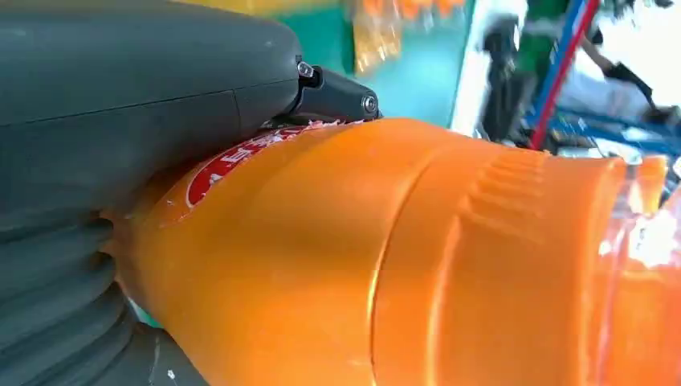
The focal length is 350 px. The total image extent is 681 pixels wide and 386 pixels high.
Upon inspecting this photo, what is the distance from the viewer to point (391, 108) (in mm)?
575
